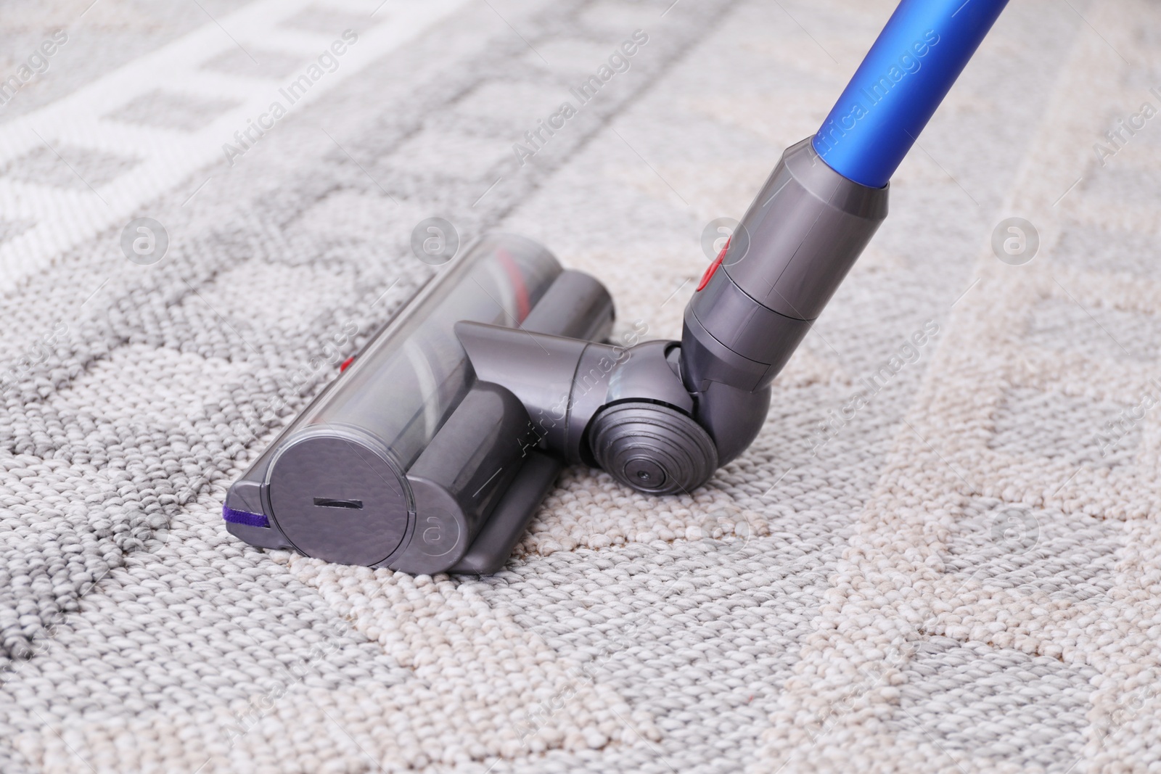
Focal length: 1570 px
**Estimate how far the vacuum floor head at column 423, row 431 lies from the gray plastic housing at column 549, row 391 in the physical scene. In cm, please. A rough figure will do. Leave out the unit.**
6

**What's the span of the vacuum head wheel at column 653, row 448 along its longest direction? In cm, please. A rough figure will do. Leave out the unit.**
6

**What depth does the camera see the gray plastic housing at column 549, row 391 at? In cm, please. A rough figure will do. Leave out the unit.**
66

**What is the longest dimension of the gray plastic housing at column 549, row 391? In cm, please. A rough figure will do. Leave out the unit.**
29

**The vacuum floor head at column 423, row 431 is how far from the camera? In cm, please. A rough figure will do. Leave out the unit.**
63

